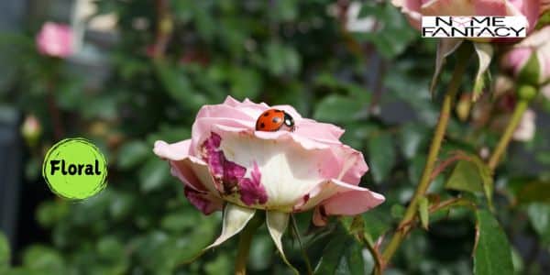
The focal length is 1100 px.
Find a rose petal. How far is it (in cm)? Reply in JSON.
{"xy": [338, 198], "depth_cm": 22.2}
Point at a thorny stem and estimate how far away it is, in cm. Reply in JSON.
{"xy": [430, 158], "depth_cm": 25.6}
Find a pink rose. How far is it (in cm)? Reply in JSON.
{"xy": [268, 163], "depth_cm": 21.8}
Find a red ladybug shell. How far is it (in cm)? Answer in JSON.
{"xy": [274, 121], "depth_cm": 21.2}
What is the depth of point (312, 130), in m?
0.219
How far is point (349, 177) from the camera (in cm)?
22.2
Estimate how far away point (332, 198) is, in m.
0.222
